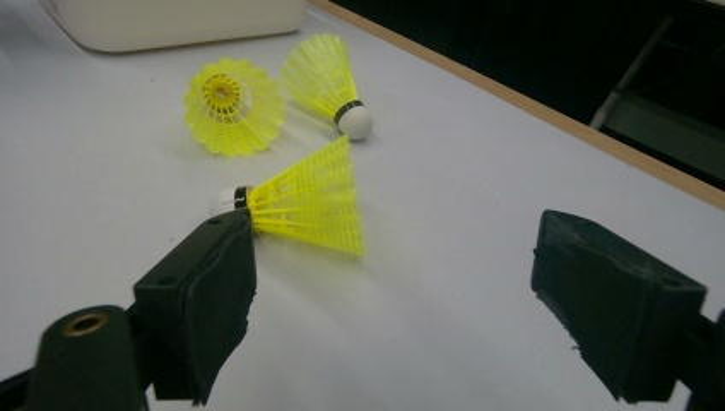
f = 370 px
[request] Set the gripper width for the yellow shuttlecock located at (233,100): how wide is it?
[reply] 0.062m.
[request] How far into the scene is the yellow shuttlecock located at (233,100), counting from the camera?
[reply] 0.257m.
